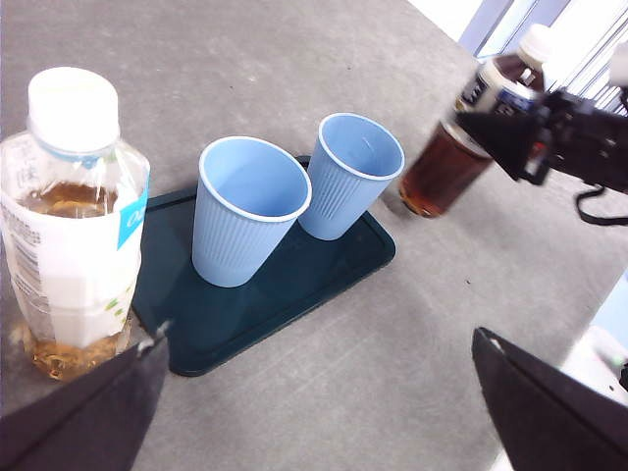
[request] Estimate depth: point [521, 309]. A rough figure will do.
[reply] 21 in
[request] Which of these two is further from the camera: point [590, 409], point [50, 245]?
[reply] point [50, 245]
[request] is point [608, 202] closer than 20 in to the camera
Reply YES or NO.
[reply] NO
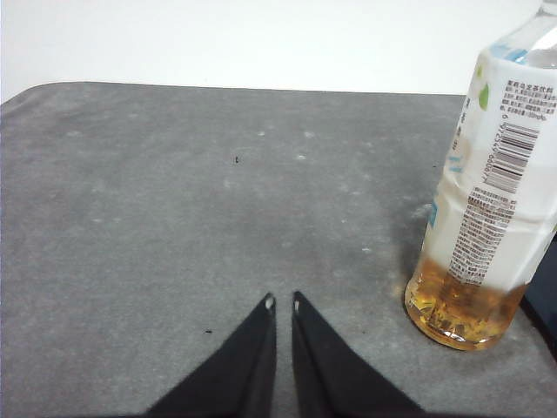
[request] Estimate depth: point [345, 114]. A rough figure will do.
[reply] 24 in
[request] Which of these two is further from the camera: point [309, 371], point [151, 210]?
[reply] point [151, 210]
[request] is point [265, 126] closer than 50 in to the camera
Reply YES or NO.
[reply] YES
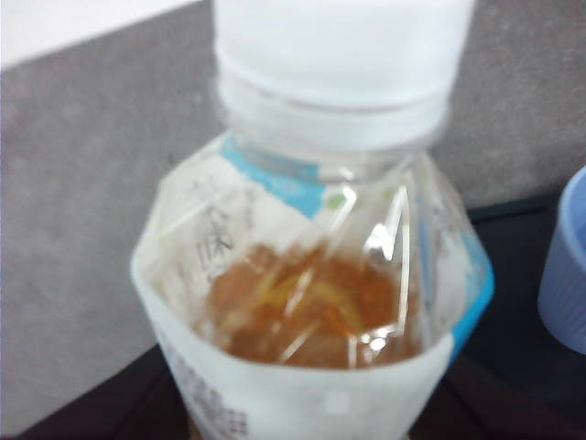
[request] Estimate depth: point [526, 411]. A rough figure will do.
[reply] 3 in
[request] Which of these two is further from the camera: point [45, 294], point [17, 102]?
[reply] point [17, 102]
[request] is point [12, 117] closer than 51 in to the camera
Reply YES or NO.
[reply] YES
